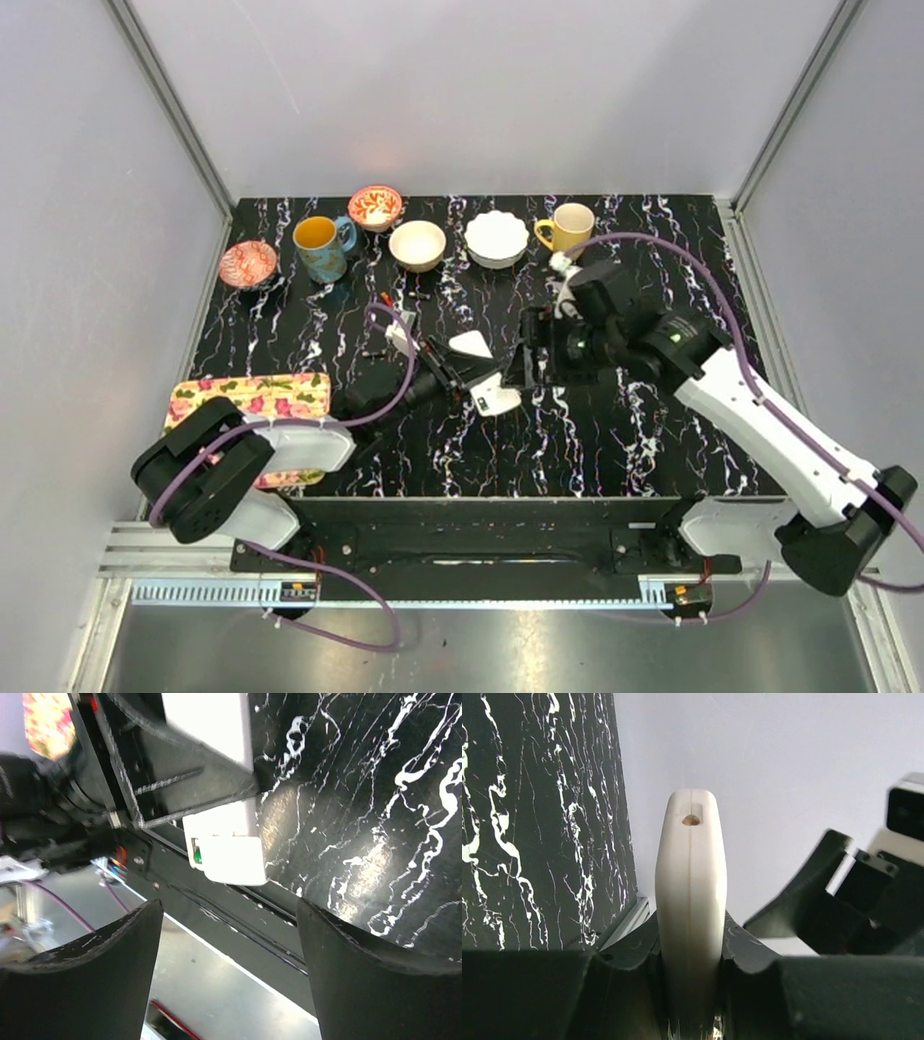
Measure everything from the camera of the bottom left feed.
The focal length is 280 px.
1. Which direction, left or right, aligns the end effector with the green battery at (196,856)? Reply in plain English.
For alignment with the green battery at (196,856), the direction of travel is left.
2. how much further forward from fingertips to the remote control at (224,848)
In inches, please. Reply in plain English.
The forward distance from the fingertips along the gripper's pointing direction to the remote control at (224,848) is 2 in.
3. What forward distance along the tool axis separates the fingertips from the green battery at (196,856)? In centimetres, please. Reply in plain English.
The gripper's remaining advance to be level with the green battery at (196,856) is 6 cm.
